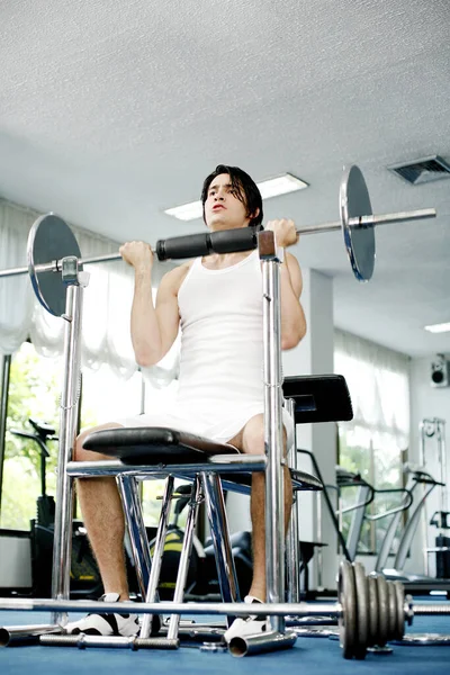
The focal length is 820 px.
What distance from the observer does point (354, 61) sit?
4145 mm

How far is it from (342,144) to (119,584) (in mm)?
3685

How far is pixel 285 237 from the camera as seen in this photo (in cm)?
203

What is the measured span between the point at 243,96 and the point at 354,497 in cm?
594

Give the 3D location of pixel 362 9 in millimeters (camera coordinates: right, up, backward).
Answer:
(624, 1485, -3719)

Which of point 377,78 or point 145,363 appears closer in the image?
point 145,363

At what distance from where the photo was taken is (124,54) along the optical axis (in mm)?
4082

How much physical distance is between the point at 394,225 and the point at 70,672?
5357mm

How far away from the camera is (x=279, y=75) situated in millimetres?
4289

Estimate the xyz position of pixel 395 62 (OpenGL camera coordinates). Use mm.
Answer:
(859, 1387, -4141)

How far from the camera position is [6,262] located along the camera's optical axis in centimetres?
566

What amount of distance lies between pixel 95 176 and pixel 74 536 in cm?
236

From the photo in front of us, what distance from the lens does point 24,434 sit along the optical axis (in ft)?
15.9

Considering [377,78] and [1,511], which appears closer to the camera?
[377,78]

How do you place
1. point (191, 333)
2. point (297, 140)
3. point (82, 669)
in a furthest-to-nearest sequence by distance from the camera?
point (297, 140), point (191, 333), point (82, 669)

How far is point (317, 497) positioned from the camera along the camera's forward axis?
266 inches

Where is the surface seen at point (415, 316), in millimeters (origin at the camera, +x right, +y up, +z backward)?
(2018, 220, -8688)

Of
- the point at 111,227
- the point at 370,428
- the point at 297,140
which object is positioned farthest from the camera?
the point at 370,428

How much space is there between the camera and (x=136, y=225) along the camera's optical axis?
6363mm

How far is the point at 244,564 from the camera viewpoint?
17.5 ft

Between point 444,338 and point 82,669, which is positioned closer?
point 82,669

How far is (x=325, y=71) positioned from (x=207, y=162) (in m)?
1.27

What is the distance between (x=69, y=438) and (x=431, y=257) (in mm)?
5497
